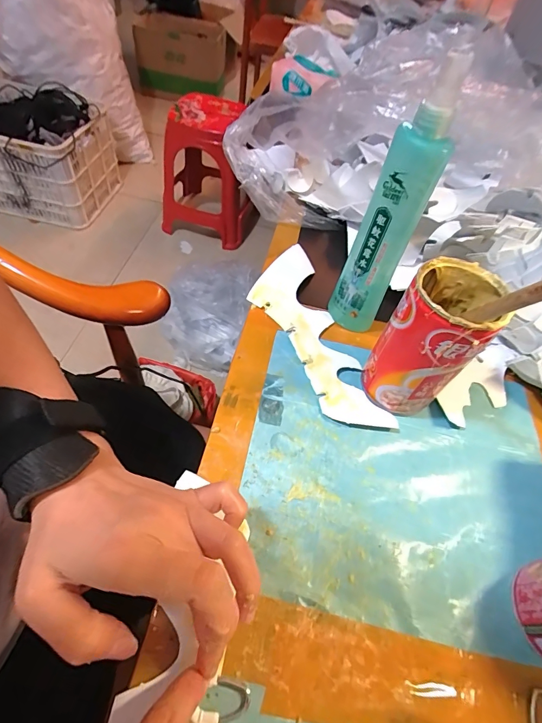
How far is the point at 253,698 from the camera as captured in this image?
0.209 metres

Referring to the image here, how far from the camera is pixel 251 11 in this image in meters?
1.528

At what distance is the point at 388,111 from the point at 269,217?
0.178 m

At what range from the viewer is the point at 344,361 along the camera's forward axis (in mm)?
346

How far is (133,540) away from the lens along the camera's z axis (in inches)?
7.00

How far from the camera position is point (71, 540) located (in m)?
0.187

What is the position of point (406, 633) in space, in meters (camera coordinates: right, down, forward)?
(0.083, 0.168, 0.230)

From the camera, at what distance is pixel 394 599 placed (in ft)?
0.789

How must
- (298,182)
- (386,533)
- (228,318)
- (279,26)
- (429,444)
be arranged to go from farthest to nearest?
(279,26) > (228,318) > (298,182) > (429,444) > (386,533)

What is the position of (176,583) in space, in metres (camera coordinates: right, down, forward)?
(-0.042, 0.098, 0.165)

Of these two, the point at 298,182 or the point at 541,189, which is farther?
the point at 298,182

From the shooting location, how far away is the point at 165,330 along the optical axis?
1260 mm

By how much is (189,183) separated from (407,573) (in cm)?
170.3

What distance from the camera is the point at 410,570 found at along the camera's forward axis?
251mm

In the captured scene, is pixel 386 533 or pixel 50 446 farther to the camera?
pixel 386 533

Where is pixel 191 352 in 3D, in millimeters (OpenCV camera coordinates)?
(-253, -29, 1185)

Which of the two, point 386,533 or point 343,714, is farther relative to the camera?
point 386,533

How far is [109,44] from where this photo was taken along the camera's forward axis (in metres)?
1.320

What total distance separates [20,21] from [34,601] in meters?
1.620

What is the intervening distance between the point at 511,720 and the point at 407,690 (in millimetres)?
60

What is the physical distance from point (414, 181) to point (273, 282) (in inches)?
6.40

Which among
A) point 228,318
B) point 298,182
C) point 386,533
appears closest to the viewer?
point 386,533
